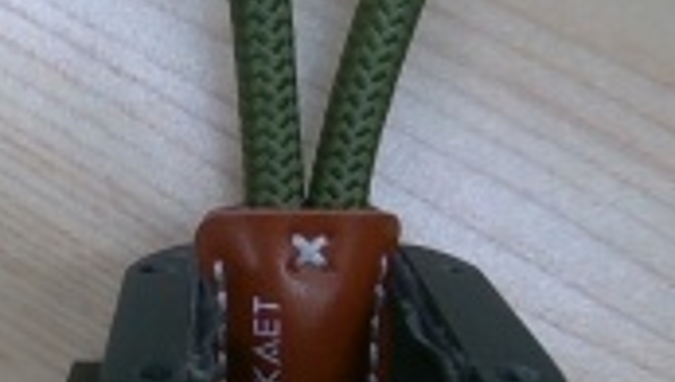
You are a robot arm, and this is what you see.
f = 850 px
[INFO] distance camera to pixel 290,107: 9 cm
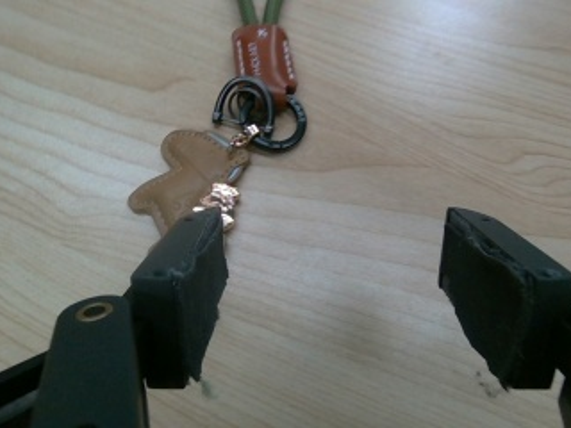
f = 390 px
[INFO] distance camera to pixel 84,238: 14 cm
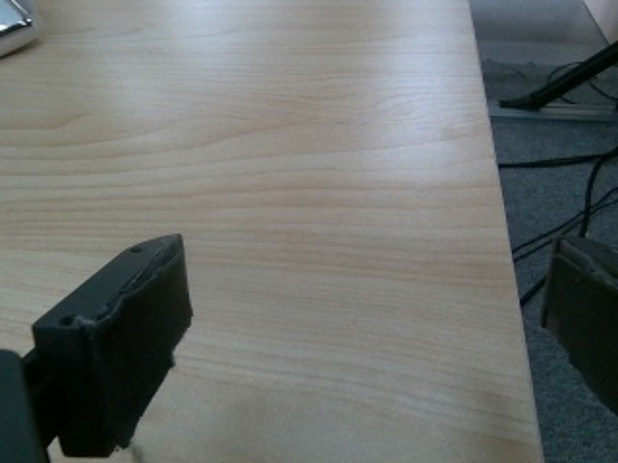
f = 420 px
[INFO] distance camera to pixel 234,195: 17 cm
